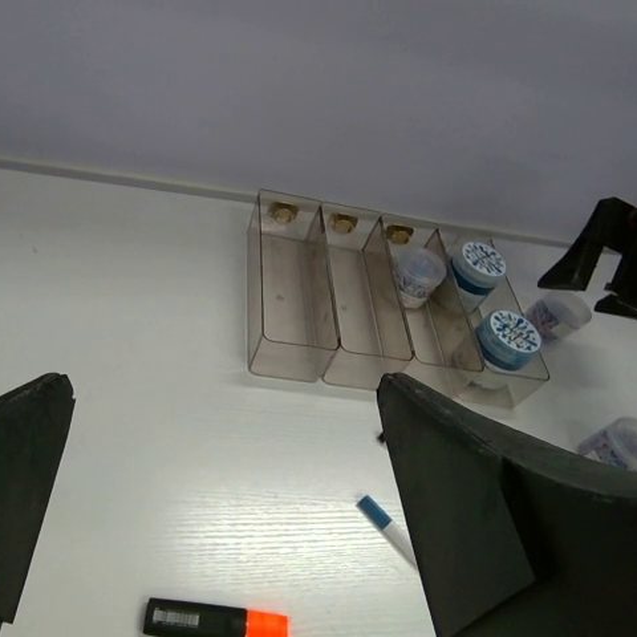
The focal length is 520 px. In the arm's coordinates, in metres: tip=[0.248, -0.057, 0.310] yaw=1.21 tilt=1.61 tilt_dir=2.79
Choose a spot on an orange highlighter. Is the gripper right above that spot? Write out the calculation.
Orange highlighter: pixel (170, 617)
Going straight down, the gripper lands at: (146, 616)
Gap right in the image: about 0.017 m
Gap up in the image: about -0.001 m
Image right, in the arm's axes = (cos(yaw), sin(yaw)) = (cos(1.21), sin(1.21)) = (0.353, 0.936)
Image up, in the arm's axes = (-sin(yaw), cos(yaw)) = (-0.936, 0.353)
Move = gap right * image right + gap up * image up = 0.017 * (0.353, 0.936) + (-0.001) * (-0.936, 0.353) = (0.007, 0.016) m
Goal = tip + move = (0.248, -0.057) + (0.007, 0.016) = (0.255, -0.041) m
Length of the move = sqrt(0.007^2 + 0.016^2) = 0.017 m
Lined up (within 0.02 m)? 0.017 < 0.02, so yes
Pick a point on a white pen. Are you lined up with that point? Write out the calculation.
White pen: pixel (370, 510)
Going straight down, the gripper lands at: (146, 616)
Gap right in the image: about 0.189 m
Gap up in the image: about 0.095 m
Image right, in the arm's axes = (cos(yaw), sin(yaw)) = (cos(1.21), sin(1.21)) = (0.353, 0.936)
Image up, in the arm's axes = (-sin(yaw), cos(yaw)) = (-0.936, 0.353)
Move = gap right * image right + gap up * image up = 0.189 * (0.353, 0.936) + 0.095 * (-0.936, 0.353) = (-0.022, 0.210) m
Goal = tip + move = (0.248, -0.057) + (-0.022, 0.210) = (0.226, 0.153) m
Length of the move = sqrt((-0.022)^2 + 0.210^2) = 0.211 m
Lined up (within 0.02 m)? 0.211 >= 0.02, so no
